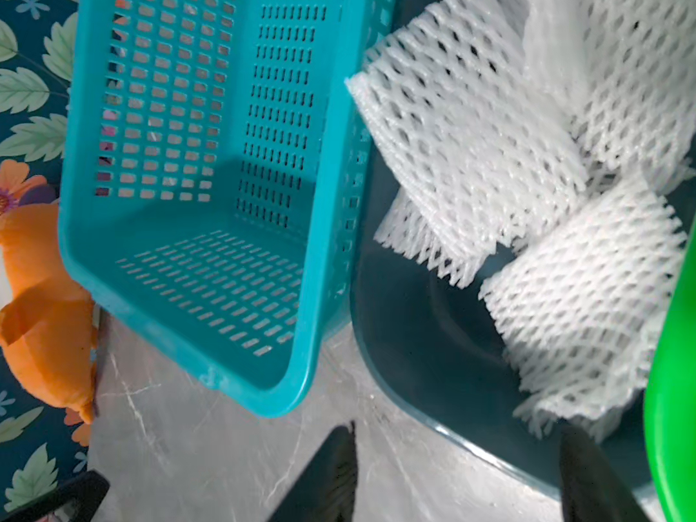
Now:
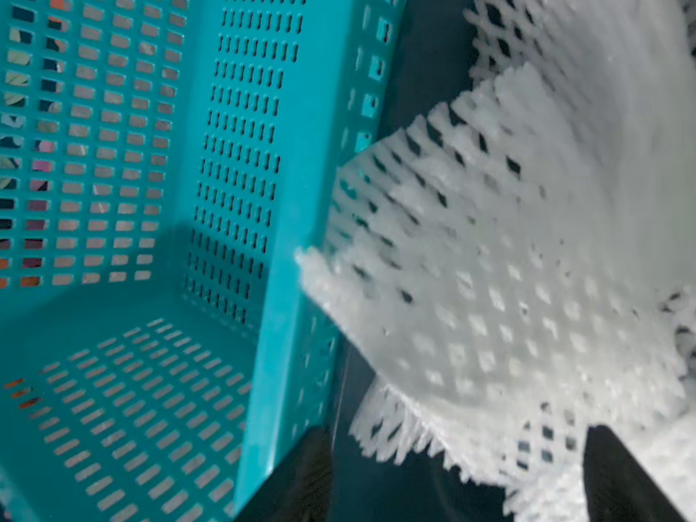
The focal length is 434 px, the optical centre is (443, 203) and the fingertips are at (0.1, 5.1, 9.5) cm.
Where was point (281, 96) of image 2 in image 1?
[313, 47]
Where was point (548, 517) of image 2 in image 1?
[507, 298]
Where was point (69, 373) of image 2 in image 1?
[158, 257]
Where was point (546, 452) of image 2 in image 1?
[501, 244]
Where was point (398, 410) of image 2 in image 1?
[405, 220]
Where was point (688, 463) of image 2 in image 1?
[587, 232]
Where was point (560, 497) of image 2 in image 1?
[513, 281]
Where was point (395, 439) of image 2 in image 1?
[404, 239]
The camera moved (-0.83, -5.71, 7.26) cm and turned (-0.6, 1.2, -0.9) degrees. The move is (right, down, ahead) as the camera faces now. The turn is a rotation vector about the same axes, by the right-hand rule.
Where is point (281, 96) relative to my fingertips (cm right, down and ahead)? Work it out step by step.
In image 1: (313, 47)
Lens distortion: small, but non-square pixels can throw off triangulation
Depth by eye ≈ 25.6 cm
Right of the camera ≈ -9.6 cm
Down from the camera ≈ -5.9 cm
From the fingertips = (right, down, depth) - fingertips = (-9.6, -5.9, 25.6) - (0.1, 5.1, 9.5) = (-9.7, -11.0, 16.1) cm
Between the fingers? no
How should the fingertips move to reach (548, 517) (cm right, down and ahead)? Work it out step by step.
In image 1: (507, 298)
Lens distortion: small
With the camera's turn undone = (507, 298) rotated by (0.6, -1.2, 0.9) degrees = (496, 294)
Disparity in y = 294 - 517 = -223 px
Pixels from centre = 294 - 203 = 91 px
Depth = (focal length * move down - pixels from centre * move ahead) / disparity = (434 * (-5.71) - 91 * 7.26) / (-223) = (-2478.14 - 660.66) / (-223) = -3138.8 / (-223) = 14.1 cm
Right of the camera ≈ 3.4 cm
Down from the camera ≈ 9.6 cm
From the fingertips = (right, down, depth) - fingertips = (3.4, 9.6, 14.1) - (0.1, 5.1, 9.5) = (3.3, 4.5, 4.6) cm
Between the fingers? no
